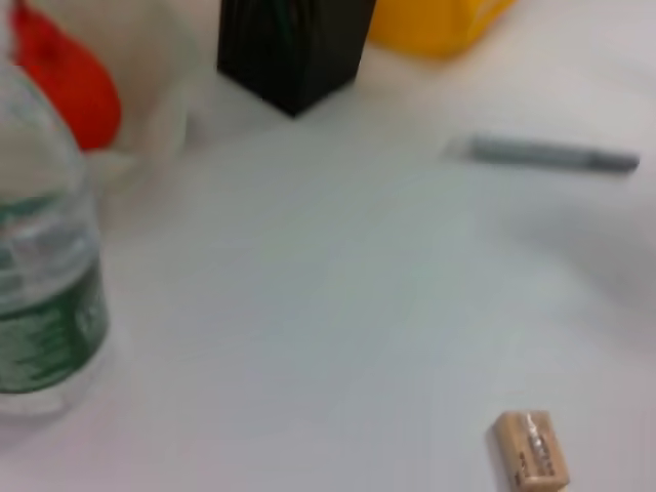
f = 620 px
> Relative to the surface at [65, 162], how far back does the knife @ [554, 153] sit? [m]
Approx. 0.227 m.
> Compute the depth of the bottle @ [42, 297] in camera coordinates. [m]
Approx. 0.193 m.
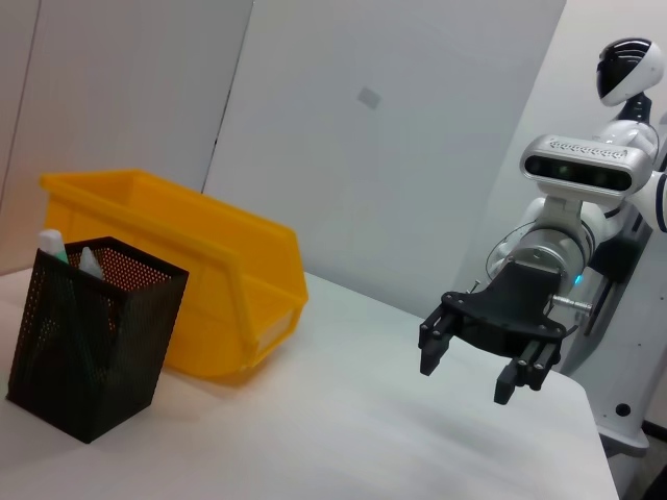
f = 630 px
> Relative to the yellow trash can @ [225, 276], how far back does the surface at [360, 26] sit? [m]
Approx. 0.375 m.
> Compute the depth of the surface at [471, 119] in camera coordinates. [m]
Approx. 0.865 m.
